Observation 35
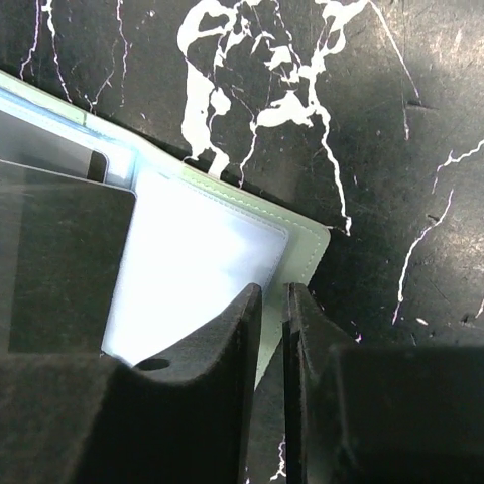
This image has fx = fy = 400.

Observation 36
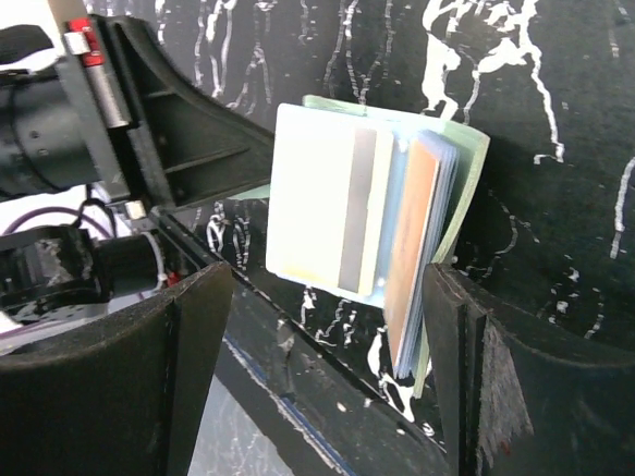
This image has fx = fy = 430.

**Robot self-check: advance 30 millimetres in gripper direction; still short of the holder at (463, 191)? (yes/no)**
No

